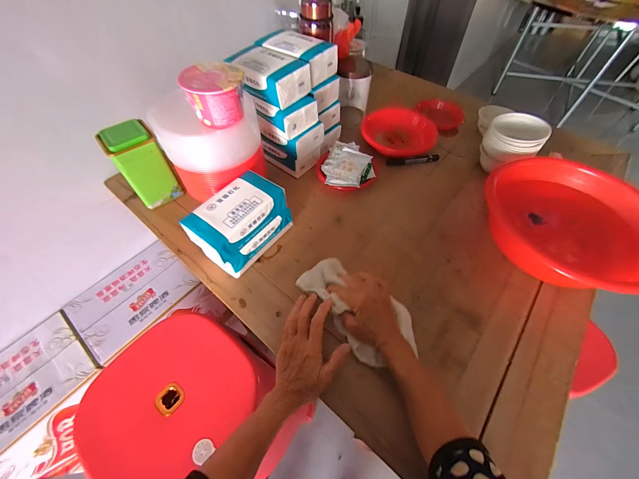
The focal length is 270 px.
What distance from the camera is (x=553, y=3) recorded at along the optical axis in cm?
175.5

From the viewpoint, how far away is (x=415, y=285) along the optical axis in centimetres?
48.6

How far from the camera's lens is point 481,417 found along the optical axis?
14.80 inches

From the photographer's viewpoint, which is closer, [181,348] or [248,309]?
[248,309]

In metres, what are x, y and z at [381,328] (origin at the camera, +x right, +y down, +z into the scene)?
(0.091, 0.130, 0.397)

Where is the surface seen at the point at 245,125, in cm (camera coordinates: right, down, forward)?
(-12.9, -19.7, 47.3)

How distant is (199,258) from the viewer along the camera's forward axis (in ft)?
1.73

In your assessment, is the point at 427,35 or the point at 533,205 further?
the point at 427,35

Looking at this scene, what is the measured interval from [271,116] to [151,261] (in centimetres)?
58.9

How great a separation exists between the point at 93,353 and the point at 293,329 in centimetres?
59.7

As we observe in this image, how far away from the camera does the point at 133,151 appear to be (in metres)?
0.51

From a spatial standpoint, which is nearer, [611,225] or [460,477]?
[460,477]

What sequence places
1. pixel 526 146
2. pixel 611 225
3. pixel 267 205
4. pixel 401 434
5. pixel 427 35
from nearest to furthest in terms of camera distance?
1. pixel 401 434
2. pixel 267 205
3. pixel 611 225
4. pixel 526 146
5. pixel 427 35

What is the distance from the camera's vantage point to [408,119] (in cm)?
71.6

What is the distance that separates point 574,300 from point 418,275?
0.26 metres

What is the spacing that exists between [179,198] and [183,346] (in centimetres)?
32.1

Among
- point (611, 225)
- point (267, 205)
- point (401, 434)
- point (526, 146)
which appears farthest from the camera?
point (526, 146)

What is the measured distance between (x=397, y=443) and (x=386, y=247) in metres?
0.31

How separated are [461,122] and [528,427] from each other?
729mm

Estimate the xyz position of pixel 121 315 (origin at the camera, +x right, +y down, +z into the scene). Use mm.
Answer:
(-528, 203, 725)

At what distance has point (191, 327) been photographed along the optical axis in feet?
1.76

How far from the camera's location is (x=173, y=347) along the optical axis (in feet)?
1.69

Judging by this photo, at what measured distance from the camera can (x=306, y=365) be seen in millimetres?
381
